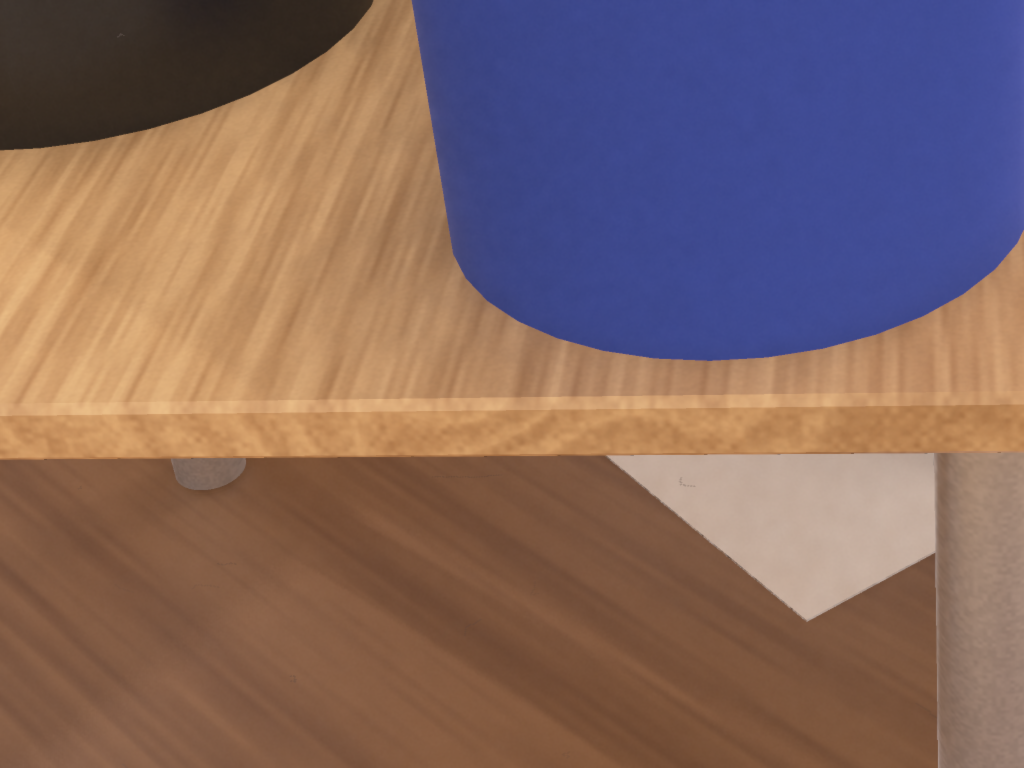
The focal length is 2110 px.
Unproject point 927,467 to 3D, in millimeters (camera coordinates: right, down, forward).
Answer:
(85, 17, 431)

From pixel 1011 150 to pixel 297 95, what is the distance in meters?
0.107

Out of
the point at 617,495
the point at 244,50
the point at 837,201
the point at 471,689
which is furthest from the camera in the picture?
the point at 617,495

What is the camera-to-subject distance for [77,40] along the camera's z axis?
285 millimetres

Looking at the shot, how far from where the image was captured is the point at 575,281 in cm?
23.1

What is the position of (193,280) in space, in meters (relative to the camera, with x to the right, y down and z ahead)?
(-0.039, -0.013, 0.258)

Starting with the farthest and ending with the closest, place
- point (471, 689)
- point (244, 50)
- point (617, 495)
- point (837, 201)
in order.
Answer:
point (617, 495), point (471, 689), point (244, 50), point (837, 201)

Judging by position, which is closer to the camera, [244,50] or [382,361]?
[382,361]

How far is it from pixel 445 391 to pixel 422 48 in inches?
1.55

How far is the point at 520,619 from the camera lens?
16.11 inches

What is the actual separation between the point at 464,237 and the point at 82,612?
209mm

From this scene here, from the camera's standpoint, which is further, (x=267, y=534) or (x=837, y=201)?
(x=267, y=534)

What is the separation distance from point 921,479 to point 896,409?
0.212 metres

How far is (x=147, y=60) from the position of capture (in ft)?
0.947

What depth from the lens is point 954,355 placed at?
0.226 metres

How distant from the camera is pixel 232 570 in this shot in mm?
433

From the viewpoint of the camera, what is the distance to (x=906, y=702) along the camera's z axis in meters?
0.378

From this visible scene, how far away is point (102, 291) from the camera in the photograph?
0.850ft

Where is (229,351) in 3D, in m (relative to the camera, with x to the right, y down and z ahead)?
(-0.033, -0.004, 0.244)

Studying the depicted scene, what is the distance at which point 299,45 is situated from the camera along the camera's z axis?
0.992ft

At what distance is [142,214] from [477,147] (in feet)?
0.200

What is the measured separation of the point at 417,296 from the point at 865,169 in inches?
2.27

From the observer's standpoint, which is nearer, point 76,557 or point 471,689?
point 471,689
